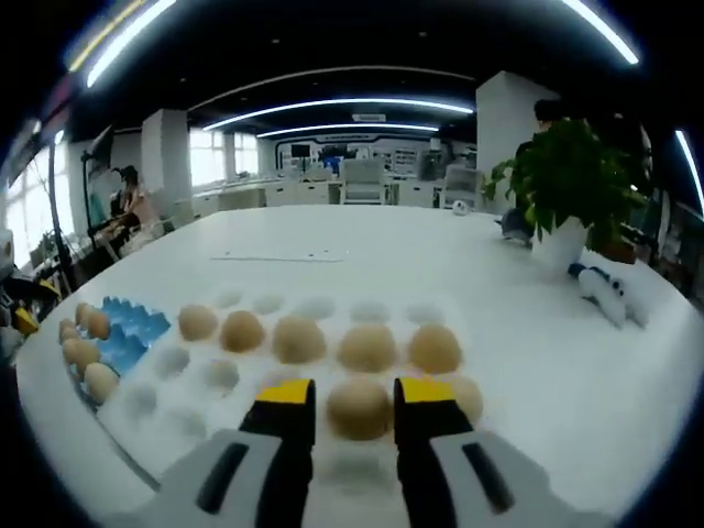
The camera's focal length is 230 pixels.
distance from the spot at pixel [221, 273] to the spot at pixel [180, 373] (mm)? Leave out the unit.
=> 267
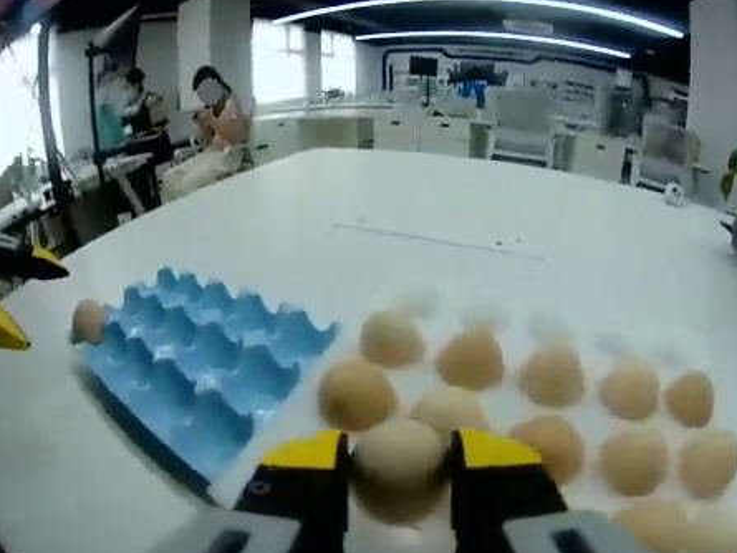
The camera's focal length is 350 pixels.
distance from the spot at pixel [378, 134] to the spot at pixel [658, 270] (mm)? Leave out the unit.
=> 2581
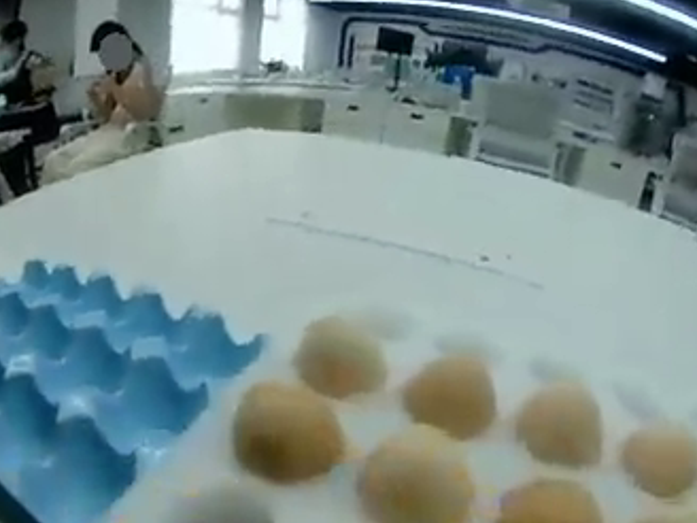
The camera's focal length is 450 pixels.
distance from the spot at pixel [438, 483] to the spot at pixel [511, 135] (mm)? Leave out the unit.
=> 2487
